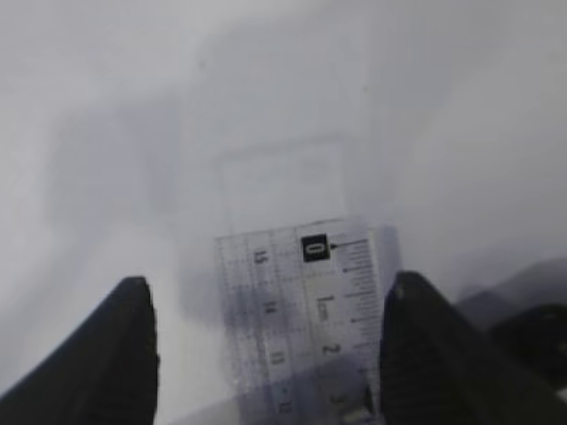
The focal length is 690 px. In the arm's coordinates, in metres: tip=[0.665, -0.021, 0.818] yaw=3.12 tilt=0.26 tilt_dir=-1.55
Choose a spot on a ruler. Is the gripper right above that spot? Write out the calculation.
Ruler: pixel (302, 288)
Spot straight below the gripper: (264, 248)
Error right in the image ≈ 0.008 m
Error up in the image ≈ -0.009 m
Image right, in the arm's axes = (cos(yaw), sin(yaw)) = (cos(3.12), sin(3.12)) = (-1.000, 0.022)
Image up, in the arm's axes = (-sin(yaw), cos(yaw)) = (-0.022, -1.000)
Move = error right × image right + error up × image up = 0.008 × (-1.000, 0.022) + (-0.009) × (-0.022, -1.000) = (-0.008, 0.009) m
New position = tip + move = (0.665, -0.021) + (-0.008, 0.009) = (0.657, -0.012) m
Distance to move = √((-0.008)² + 0.009²) = 0.012 m
Lined up (within 0.02 m)? 0.012 < 0.02, so yes
